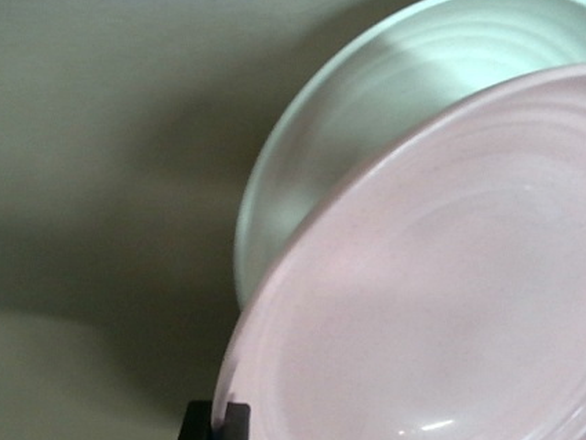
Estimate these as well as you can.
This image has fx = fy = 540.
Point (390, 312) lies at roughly 0.184 m from the camera.
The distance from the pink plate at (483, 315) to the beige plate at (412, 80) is 0.091 m.
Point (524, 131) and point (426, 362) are 0.087 m apart.
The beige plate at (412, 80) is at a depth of 0.209 m.
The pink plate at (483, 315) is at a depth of 0.196 m.
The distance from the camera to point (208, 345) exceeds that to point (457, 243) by 0.059 m.
